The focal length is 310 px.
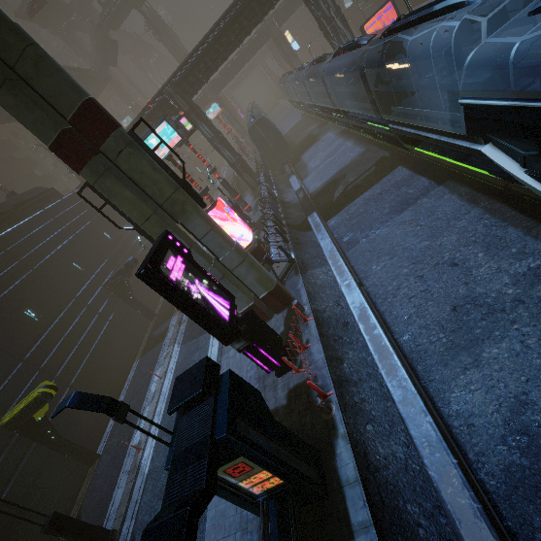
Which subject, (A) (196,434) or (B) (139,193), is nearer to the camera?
(A) (196,434)

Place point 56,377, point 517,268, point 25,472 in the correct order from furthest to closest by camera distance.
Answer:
point 56,377 → point 25,472 → point 517,268

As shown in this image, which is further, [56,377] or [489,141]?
[56,377]

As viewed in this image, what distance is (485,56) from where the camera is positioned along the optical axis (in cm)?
948

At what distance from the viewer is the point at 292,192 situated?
2692cm

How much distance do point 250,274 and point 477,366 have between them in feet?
25.9

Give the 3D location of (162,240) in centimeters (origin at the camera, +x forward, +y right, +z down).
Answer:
(909, -322, -88)

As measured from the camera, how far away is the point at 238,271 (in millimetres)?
12476

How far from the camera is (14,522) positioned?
12370mm

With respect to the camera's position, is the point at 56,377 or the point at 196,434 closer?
the point at 196,434

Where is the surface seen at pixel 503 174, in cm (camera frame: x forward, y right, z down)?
(923, 659, -272)

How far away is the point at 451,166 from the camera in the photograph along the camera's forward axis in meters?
14.3

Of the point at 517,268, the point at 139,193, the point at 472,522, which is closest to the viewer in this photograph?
the point at 472,522

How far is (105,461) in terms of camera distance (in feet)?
49.5

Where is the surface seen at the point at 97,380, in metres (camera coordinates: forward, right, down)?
(19.25, -11.13, 7.06)

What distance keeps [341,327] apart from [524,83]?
830 centimetres

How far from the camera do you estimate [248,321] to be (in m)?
10.3

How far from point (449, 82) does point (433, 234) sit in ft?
16.7

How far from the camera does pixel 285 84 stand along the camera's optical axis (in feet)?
140

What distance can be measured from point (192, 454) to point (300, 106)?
143 feet

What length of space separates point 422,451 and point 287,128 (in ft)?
172

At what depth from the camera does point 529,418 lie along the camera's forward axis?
6697mm

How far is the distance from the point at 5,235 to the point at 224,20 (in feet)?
78.7
